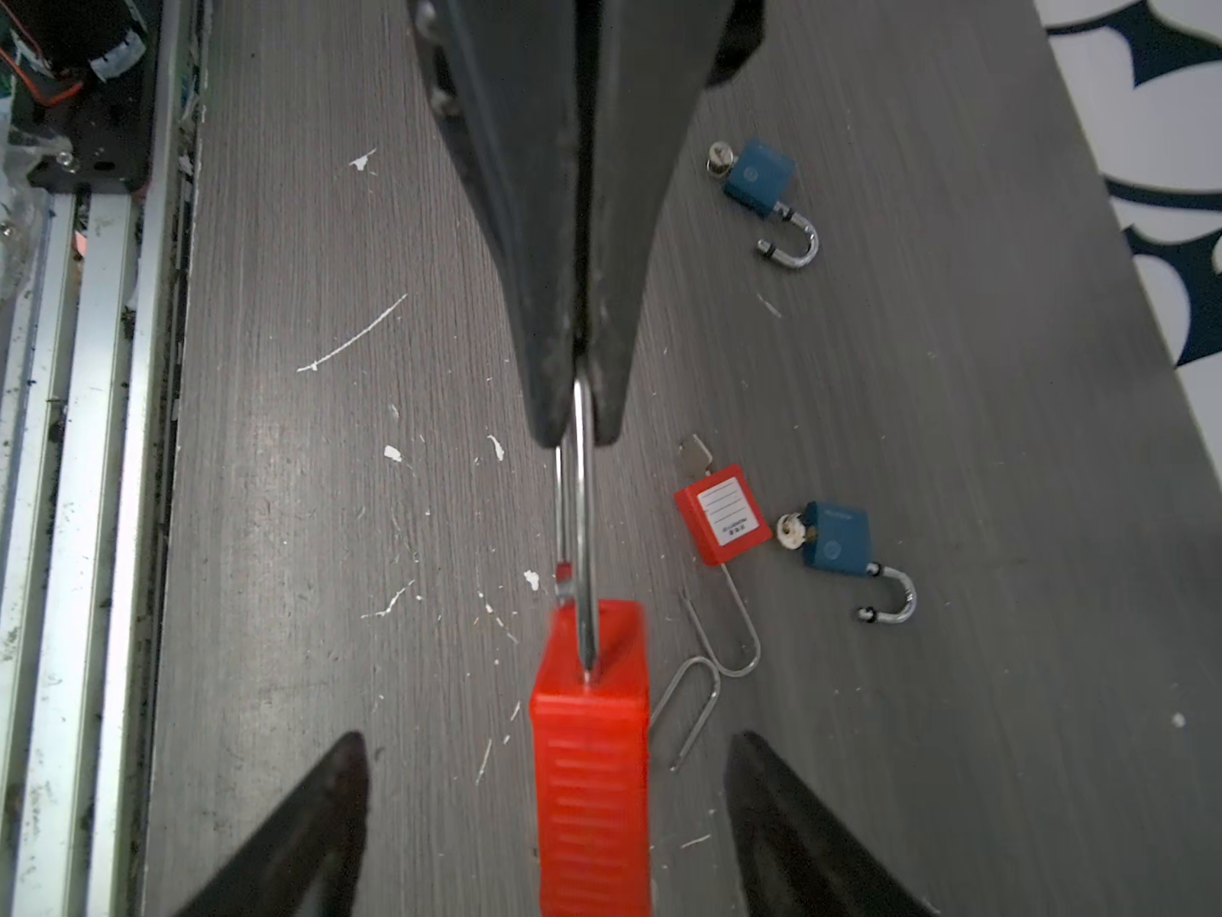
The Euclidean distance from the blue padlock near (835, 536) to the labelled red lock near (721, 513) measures 7.6 cm.
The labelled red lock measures 4.2 cm across.
